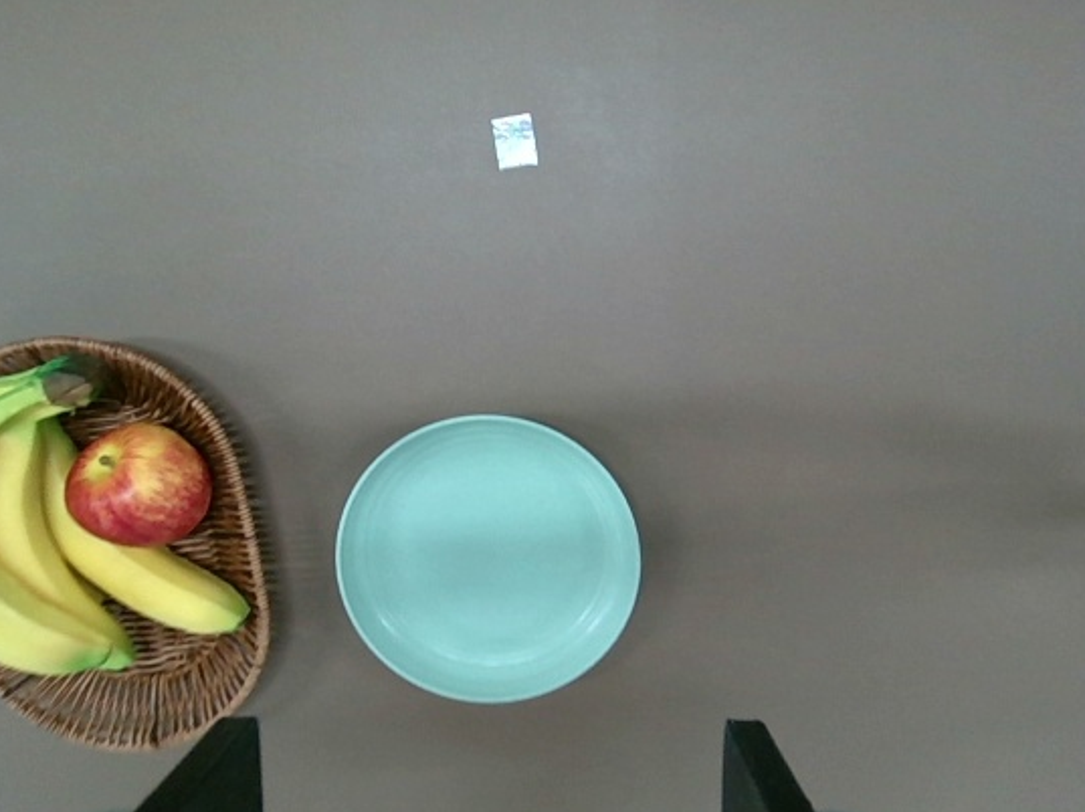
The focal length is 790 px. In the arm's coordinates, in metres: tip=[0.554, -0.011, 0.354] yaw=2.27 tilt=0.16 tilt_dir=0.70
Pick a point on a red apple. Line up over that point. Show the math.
Red apple: at (140, 487)
Spot straight below the gripper: (527, 401)
Offset right in the picture ≈ -0.219 m
Offset up in the picture ≈ -0.031 m
Picture right, in the arm's axes = (cos(yaw), sin(yaw)) = (cos(2.27), sin(2.27)) = (-0.644, 0.765)
Picture up, in the arm's axes = (-sin(yaw), cos(yaw)) = (-0.765, -0.644)
Move = offset right × picture right + offset up × picture up = -0.219 × (-0.644, 0.765) + (-0.031) × (-0.765, -0.644) = (0.165, -0.148) m
Goal = tip + move = (0.554, -0.011) + (0.165, -0.148) = (0.719, -0.159) m
Distance to move = √(0.165² + (-0.148)²) = 0.222 m
Already lined up (within 0.02 m)? 0.222 ≥ 0.02, so no
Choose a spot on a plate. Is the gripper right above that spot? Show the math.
Plate: at (485, 544)
Spot straight below the gripper: (527, 401)
Offset right in the picture ≈ -0.030 m
Offset up in the picture ≈ -0.096 m
Picture right, in the arm's axes = (cos(yaw), sin(yaw)) = (cos(2.27), sin(2.27)) = (-0.644, 0.765)
Picture up, in the arm's axes = (-sin(yaw), cos(yaw)) = (-0.765, -0.644)
Move = offset right × picture right + offset up × picture up = -0.030 × (-0.644, 0.765) + (-0.096) × (-0.765, -0.644) = (0.093, 0.039) m
Goal = tip + move = (0.554, -0.011) + (0.093, 0.039) = (0.647, 0.028) m
Distance to move = √(0.093² + 0.039²) = 0.101 m
Lined up (within 0.02 m)? 0.101 ≥ 0.02, so no
